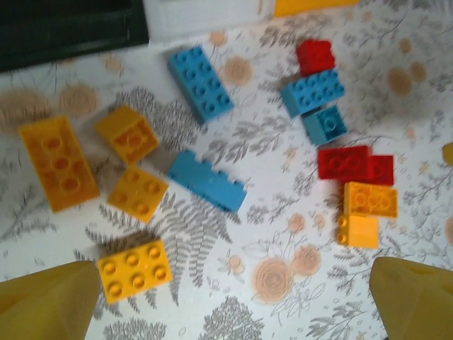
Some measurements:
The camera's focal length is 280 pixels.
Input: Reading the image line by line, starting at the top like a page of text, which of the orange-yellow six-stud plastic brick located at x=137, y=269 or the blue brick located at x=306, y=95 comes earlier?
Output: the blue brick
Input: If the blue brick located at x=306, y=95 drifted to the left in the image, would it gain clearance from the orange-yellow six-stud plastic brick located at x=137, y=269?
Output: no
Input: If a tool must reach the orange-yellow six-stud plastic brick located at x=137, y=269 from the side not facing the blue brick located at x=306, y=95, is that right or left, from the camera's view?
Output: left
